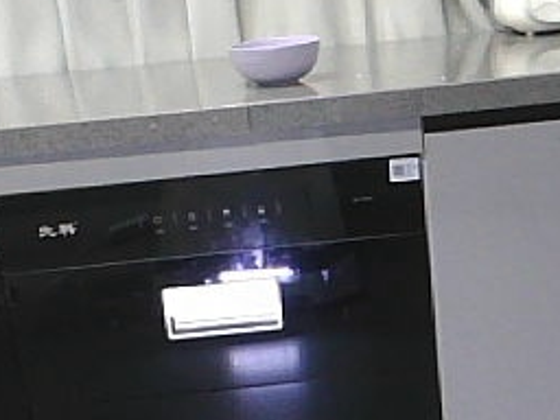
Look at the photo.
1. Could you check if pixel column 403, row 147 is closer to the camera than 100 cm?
No
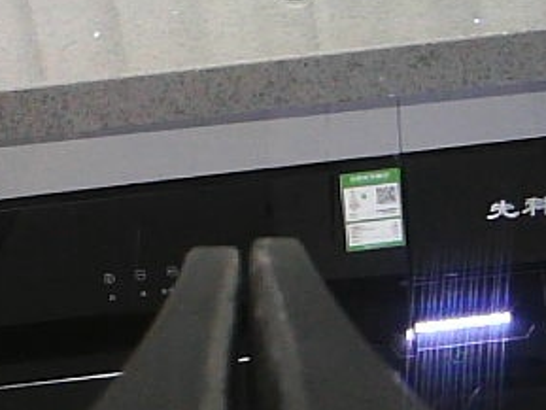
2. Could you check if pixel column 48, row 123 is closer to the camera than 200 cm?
Yes
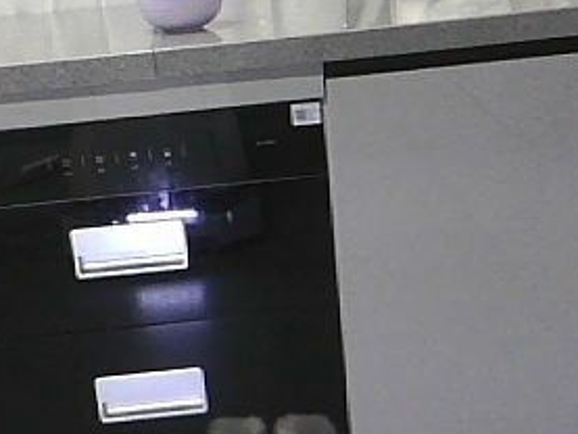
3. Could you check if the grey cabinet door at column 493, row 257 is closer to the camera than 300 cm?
Yes
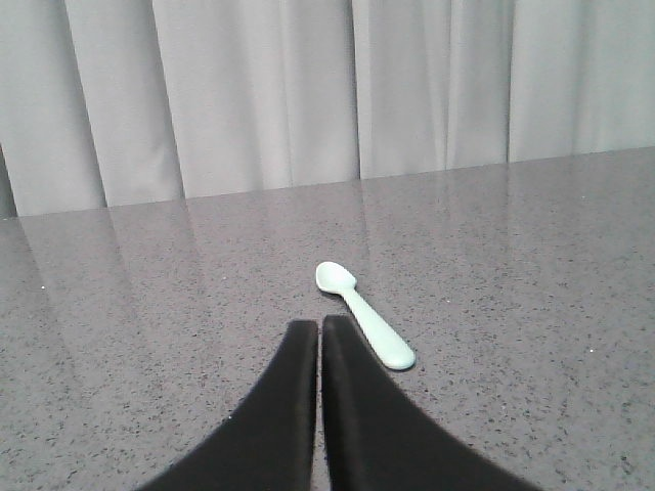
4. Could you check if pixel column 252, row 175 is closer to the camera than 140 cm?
Yes
